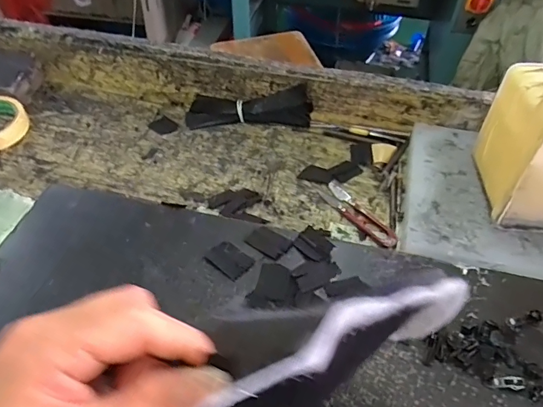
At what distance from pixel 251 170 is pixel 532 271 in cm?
31.6

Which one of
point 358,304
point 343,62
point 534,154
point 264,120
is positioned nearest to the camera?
point 358,304

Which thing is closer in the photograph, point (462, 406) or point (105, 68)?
point (462, 406)

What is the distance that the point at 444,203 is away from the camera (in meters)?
0.46

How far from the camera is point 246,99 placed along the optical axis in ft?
1.92

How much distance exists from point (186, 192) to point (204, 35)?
4.939 ft

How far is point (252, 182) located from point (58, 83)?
363 mm

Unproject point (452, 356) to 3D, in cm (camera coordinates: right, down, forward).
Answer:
(14.6, 12.4, 34.6)

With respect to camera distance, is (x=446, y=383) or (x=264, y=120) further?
(x=264, y=120)

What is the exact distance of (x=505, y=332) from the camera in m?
0.36

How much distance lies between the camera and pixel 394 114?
0.55 m

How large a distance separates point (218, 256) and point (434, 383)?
8.43 inches

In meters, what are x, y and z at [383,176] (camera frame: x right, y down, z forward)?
(0.134, -0.032, 0.514)

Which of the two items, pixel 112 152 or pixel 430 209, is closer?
pixel 430 209

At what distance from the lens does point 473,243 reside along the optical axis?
1.388 feet

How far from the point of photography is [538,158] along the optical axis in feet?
1.21

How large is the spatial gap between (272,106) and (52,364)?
478mm

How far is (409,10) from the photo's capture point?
5.299 feet

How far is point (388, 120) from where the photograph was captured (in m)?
0.56

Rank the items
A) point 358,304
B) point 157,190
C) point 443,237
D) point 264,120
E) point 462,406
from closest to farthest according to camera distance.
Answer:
point 358,304
point 462,406
point 443,237
point 157,190
point 264,120

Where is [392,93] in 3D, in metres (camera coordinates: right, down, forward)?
(0.150, -0.137, 0.530)

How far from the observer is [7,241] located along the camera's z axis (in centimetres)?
41.7

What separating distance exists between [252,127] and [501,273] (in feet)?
1.14
